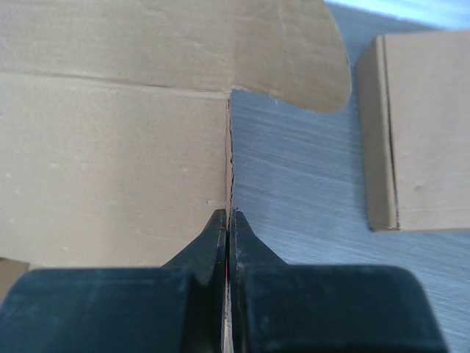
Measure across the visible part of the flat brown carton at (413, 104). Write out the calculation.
Physical size ≈ 17.9 cm
Edge pixels: (412, 33), (417, 229)
Size in pixels = sqrt((417 - 412)^2 + (229 - 33)^2) = 196 px
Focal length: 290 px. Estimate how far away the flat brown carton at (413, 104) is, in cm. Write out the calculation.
Depth = focal length * physical size / size in pixels = 290 * 17.9 / 196 = 26.5 cm
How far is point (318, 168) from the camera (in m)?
0.32
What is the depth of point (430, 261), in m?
0.31
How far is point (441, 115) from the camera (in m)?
0.26
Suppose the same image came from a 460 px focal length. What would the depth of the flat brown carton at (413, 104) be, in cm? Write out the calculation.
Depth = focal length * physical size / size in pixels = 460 * 17.9 / 196 = 42.0 cm
